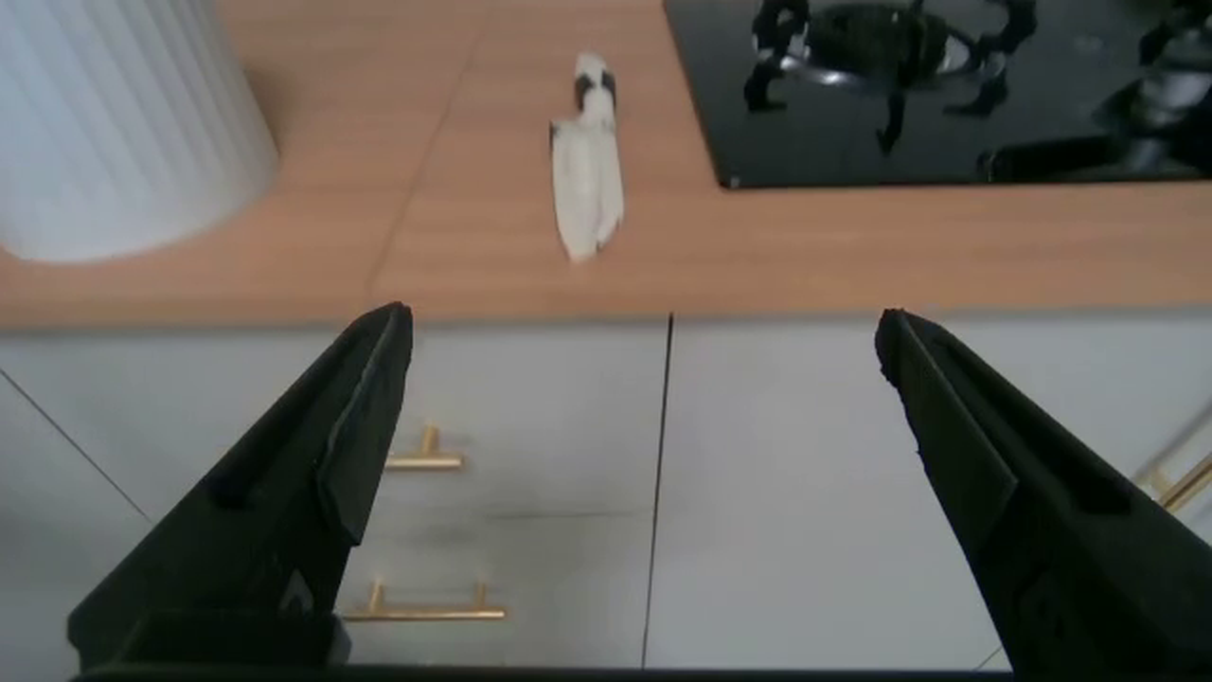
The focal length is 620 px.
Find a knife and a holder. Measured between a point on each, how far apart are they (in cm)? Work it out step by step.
Knife: at (588, 161), depth ≈ 39.6 cm
Holder: at (114, 114), depth ≈ 30.5 cm
Gap in the image plane ≈ 23.4 cm
Depth gap = 39.6 - 30.5 = 9.1 cm
Distance = sqrt(gap in the image plane^2 + depth gap^2) = sqrt(23.4^2 + 9.1^2) = 25.1 cm
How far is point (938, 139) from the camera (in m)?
0.45
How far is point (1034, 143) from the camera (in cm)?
44.4
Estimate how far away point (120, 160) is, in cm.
31.8
